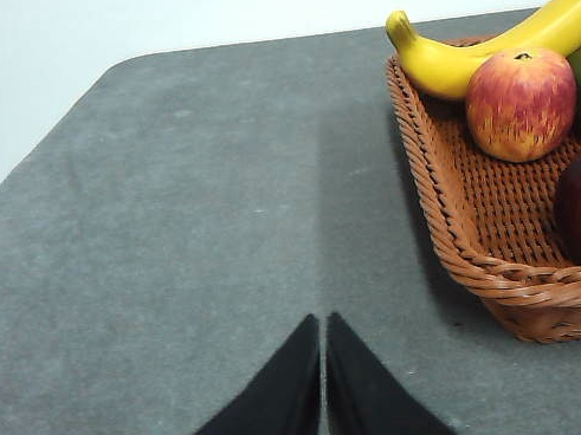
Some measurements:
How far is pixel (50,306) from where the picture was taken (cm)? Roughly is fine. 33
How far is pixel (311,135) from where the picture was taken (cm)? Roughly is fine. 46
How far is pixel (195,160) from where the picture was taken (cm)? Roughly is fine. 45
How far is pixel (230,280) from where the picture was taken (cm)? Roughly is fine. 32
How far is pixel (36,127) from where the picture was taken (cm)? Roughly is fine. 78
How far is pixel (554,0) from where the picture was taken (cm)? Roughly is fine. 38
